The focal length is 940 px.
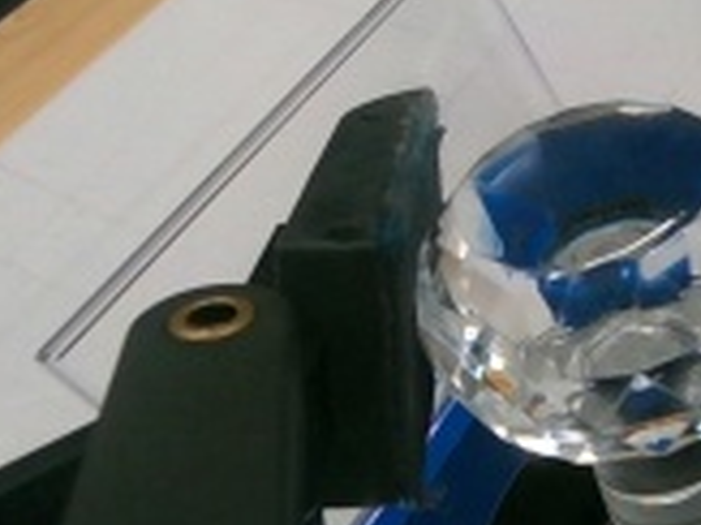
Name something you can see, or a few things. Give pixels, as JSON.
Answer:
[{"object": "stamp", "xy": [612, 281]}]

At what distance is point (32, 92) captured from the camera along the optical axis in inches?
16.87

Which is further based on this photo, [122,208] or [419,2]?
[122,208]

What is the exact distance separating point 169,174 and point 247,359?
278mm

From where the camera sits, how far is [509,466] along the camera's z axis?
0.735ft

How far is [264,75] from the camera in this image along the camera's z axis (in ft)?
1.205

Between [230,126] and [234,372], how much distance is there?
0.942 ft

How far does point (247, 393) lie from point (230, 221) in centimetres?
13.3

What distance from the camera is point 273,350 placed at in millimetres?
77

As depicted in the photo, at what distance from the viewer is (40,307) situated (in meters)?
0.325

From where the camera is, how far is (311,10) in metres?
0.384

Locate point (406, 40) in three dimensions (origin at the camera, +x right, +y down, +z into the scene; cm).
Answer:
(1.4, -5.3, 22.5)

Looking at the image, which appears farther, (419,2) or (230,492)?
(419,2)

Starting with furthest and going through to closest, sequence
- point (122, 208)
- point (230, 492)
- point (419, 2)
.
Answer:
1. point (122, 208)
2. point (419, 2)
3. point (230, 492)

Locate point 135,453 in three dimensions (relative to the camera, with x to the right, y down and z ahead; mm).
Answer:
(-14, 13, 68)

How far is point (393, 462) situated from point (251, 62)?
0.998ft

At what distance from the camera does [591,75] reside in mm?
319

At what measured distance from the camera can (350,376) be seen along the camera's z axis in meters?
0.085
